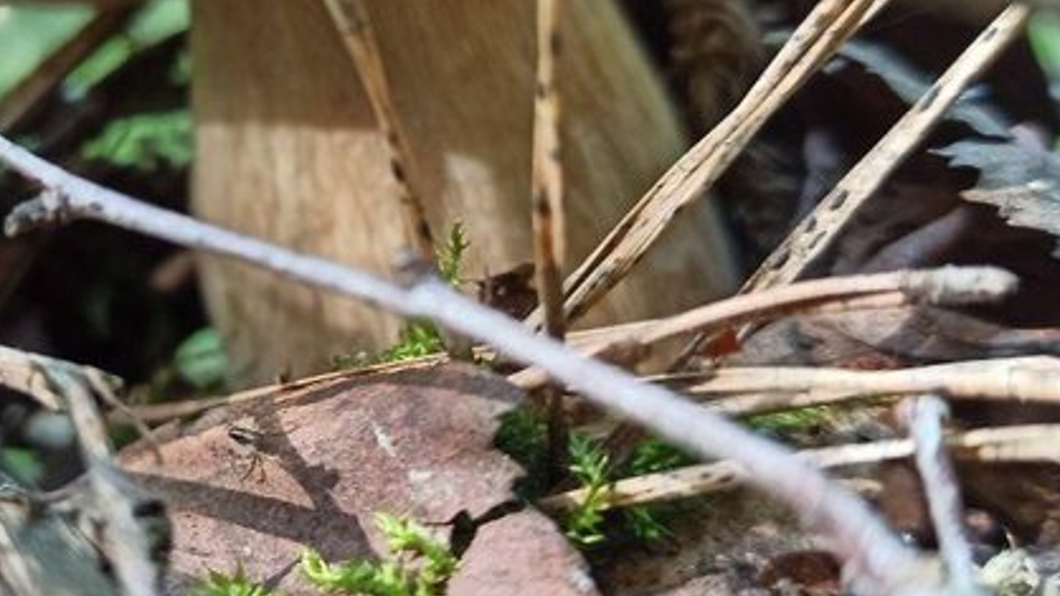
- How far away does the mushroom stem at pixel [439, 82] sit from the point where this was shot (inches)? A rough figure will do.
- Approx. 9 in.
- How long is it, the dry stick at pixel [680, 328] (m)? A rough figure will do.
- Approx. 0.07 m.
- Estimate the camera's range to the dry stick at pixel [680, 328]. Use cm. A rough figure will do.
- Approx. 16 cm.
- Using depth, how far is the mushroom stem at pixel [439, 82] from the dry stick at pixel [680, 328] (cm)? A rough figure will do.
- Approx. 7 cm.
